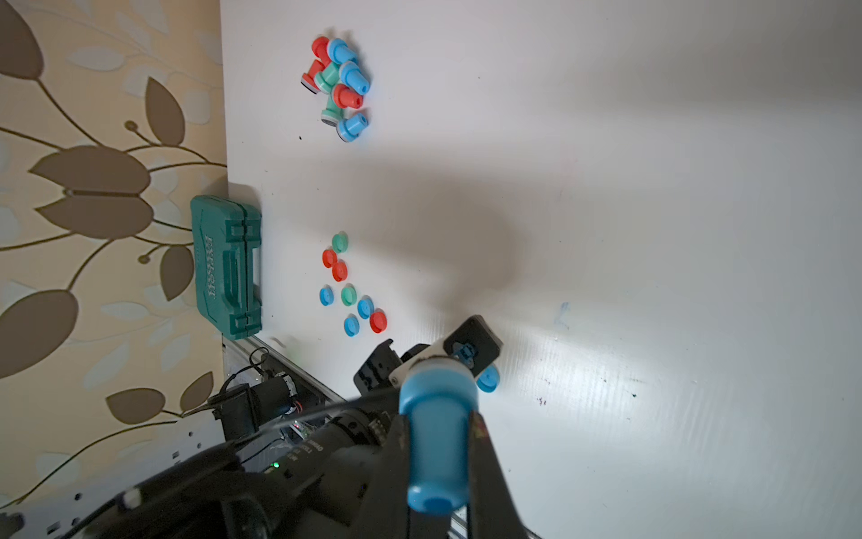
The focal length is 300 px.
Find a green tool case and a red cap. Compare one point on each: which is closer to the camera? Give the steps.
Green tool case: at (226, 223), depth: about 53.5 cm
Red cap: at (345, 98), depth: about 37.6 cm
Comparison: 37.6 < 53.5
Closer to the camera: red cap
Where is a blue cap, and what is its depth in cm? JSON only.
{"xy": [444, 448], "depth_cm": 7.9}
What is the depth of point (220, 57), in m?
0.63
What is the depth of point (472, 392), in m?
0.09
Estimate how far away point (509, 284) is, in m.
0.29
